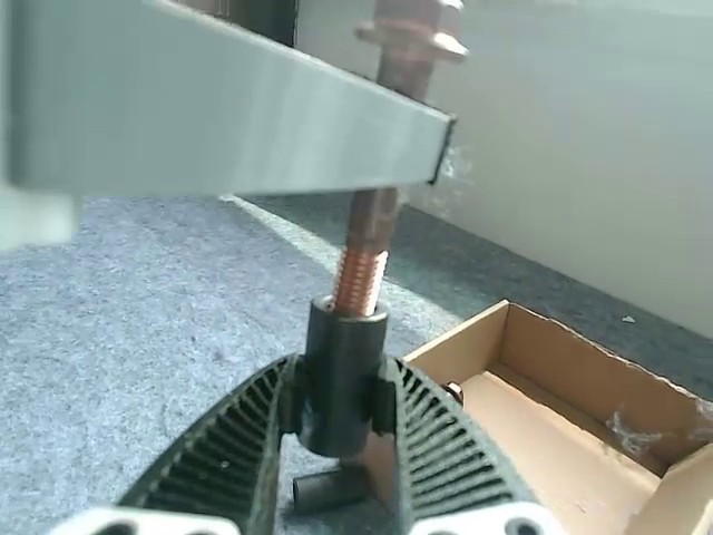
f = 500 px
From the camera's point of view, which is nearer: the short dark tube at (324, 486) or the short black sleeve at (335, 369)? Reply in plain English.
Answer:
The closer one is the short black sleeve.
Distance of the short black sleeve at (335, 369) relative to the short dark tube at (324, 486)? Reply in plain English.
Answer:
Straight line: 16.4 cm.
From this vantage point, how far off is the point at (653, 514)? Reply in plain English.
Answer:
I'd say 24.3 cm.
From this vantage point, how far off is the point at (475, 60)? Reply in plain English.
Answer:
I'd say 51.4 cm.
What's the depth of the point at (234, 214) in this frame? Reply in plain English.
Answer:
Depth: 56.1 cm.
Where along the depth axis is the point at (448, 414), counting from the camera? Reply in plain English.
Answer:
About 9.5 cm.
How far is the point at (653, 514) to the point at (88, 482)? Reply in plain English.
Answer:
Roughly 27.7 cm in a straight line.
what depth is the point at (88, 482) at
Reply in plain English.
Answer:
Around 25.1 cm.
